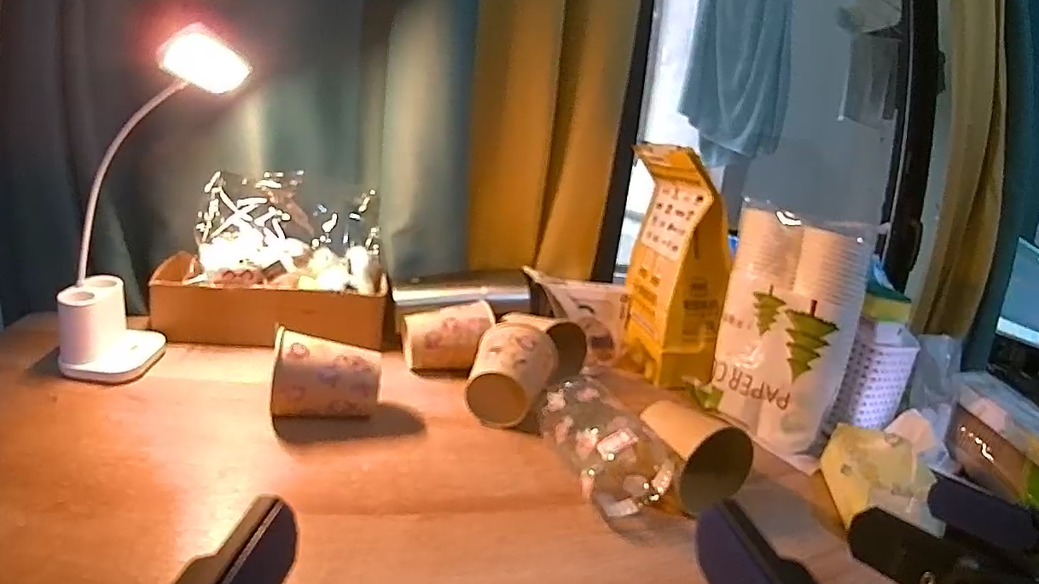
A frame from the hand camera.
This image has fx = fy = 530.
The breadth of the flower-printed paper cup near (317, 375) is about 58 mm.
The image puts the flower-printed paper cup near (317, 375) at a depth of 374 mm.
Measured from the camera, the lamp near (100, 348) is 390 mm away.
